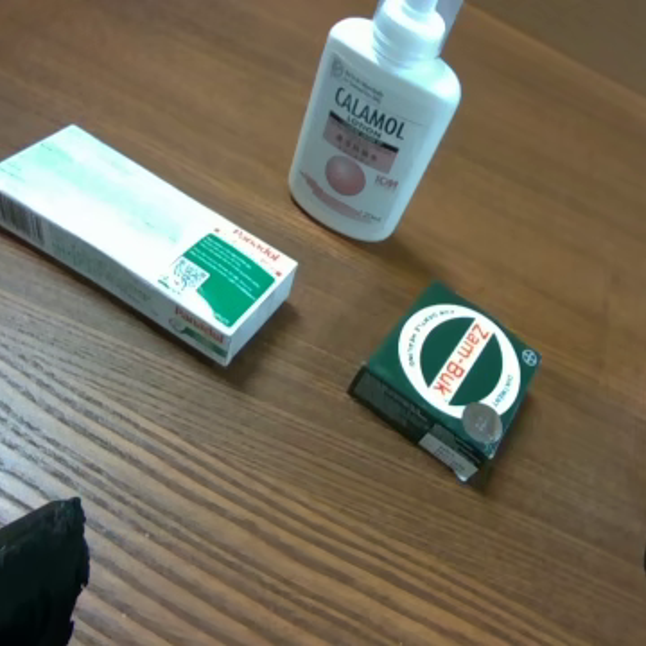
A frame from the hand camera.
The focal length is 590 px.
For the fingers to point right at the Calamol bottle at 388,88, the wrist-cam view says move up.
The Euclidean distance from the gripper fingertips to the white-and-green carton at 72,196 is 20.0 centimetres.
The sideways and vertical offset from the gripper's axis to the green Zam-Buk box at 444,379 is 3.0 centimetres right and 5.4 centimetres down.
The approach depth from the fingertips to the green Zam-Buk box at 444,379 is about 13.5 centimetres.
